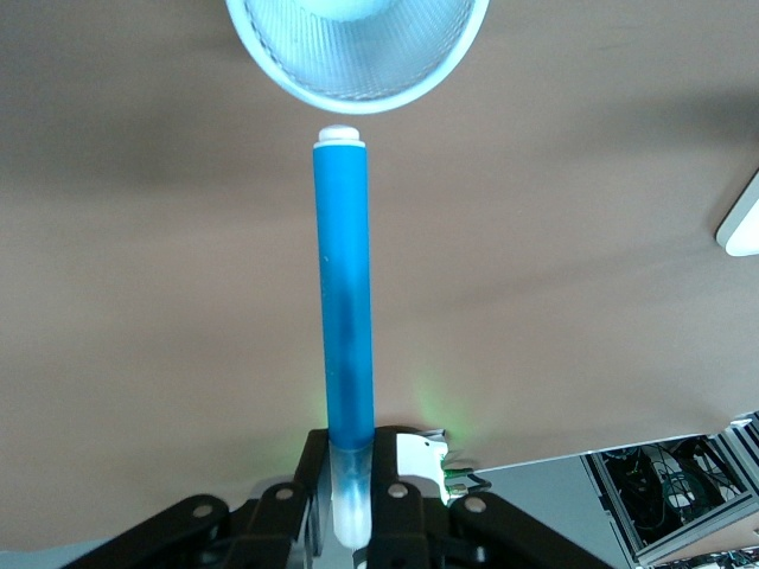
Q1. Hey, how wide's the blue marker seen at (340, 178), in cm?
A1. 1.3 centimetres

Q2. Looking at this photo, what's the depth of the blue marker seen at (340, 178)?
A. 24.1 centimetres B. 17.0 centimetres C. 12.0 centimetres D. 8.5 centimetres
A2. C

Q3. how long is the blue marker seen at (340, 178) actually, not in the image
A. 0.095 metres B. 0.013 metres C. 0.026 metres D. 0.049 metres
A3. A

